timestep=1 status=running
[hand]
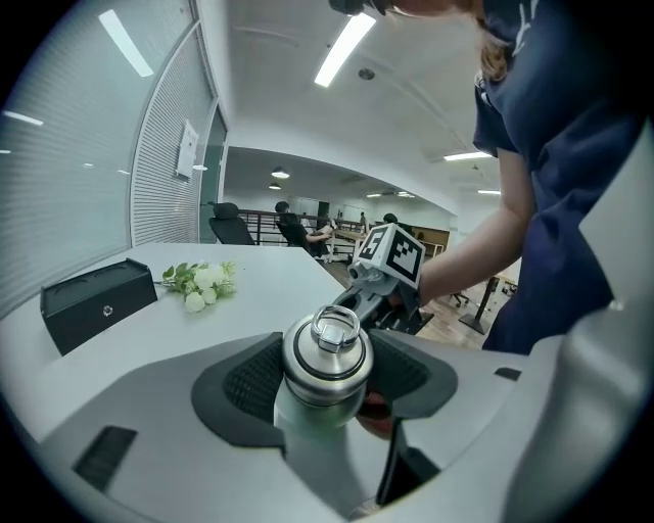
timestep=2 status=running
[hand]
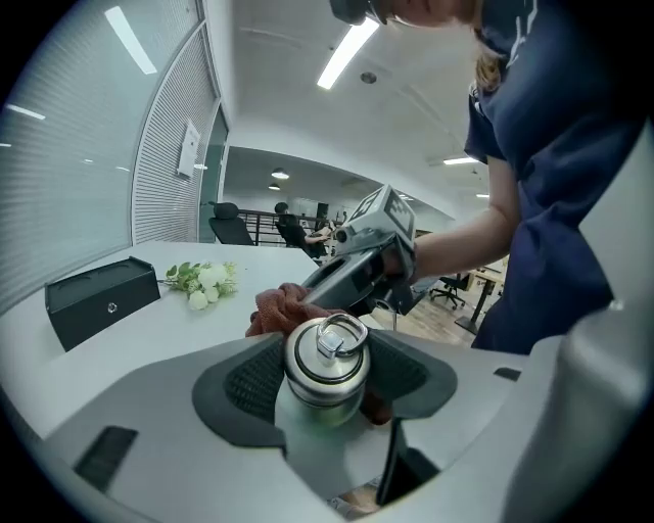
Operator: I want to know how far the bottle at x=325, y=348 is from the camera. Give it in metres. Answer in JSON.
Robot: {"value_m": 0.07}
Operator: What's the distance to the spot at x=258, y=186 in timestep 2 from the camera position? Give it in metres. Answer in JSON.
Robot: {"value_m": 3.38}
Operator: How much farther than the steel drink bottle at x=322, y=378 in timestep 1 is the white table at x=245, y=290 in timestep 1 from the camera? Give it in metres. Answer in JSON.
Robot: {"value_m": 0.31}
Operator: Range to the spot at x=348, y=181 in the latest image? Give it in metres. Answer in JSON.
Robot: {"value_m": 4.09}
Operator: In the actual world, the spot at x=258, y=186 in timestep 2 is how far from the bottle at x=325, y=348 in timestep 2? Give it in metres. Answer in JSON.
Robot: {"value_m": 4.10}
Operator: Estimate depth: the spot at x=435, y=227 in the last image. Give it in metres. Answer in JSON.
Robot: {"value_m": 4.82}
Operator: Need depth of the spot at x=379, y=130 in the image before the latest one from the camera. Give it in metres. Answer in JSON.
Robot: {"value_m": 2.86}
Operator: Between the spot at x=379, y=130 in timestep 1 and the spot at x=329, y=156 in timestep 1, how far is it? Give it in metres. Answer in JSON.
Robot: {"value_m": 1.45}
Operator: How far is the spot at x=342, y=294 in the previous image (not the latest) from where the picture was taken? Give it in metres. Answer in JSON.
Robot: {"value_m": 0.25}
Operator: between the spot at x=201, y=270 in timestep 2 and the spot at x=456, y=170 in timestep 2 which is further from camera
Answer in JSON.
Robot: {"value": "spot at x=456, y=170 in timestep 2"}
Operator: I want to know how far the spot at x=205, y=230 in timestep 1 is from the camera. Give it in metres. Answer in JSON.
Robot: {"value_m": 1.73}
